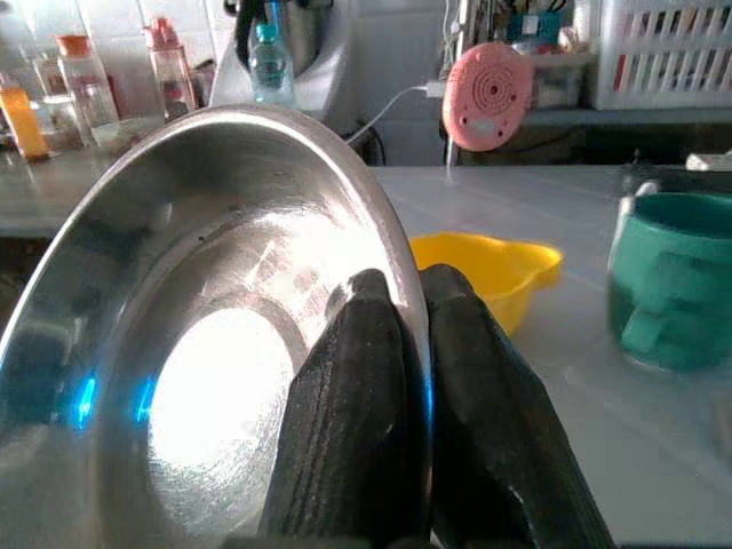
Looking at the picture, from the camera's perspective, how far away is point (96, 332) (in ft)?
0.54

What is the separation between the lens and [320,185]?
0.12 m

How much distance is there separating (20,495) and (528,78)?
2.371 feet

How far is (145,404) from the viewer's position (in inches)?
6.35

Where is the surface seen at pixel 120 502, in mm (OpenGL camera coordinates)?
(-80, -75, -149)

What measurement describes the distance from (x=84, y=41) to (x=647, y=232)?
118.1 centimetres

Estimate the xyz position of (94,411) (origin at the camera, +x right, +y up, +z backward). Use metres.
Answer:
(-0.097, -0.049, -0.162)

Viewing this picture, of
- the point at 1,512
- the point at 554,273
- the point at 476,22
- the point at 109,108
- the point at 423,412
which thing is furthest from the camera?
the point at 109,108

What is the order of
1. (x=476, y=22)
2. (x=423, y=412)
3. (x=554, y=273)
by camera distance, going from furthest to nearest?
(x=476, y=22), (x=554, y=273), (x=423, y=412)

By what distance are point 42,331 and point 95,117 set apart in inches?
44.68

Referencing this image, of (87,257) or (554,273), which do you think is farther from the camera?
(554,273)

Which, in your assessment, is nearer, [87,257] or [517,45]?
[87,257]

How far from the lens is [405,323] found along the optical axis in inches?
2.97

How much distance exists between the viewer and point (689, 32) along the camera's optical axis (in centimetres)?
62.0

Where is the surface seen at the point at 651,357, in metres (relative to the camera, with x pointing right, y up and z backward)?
(0.165, -0.050, -0.269)

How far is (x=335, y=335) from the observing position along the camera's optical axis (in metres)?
0.07

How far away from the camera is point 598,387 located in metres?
0.27

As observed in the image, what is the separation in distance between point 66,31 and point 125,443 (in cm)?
144.4

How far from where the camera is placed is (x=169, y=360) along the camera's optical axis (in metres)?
0.16

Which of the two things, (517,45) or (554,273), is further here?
(517,45)

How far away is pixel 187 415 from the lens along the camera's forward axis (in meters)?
0.15

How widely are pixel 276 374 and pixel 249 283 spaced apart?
0.03 meters

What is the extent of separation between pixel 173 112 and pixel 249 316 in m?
1.08
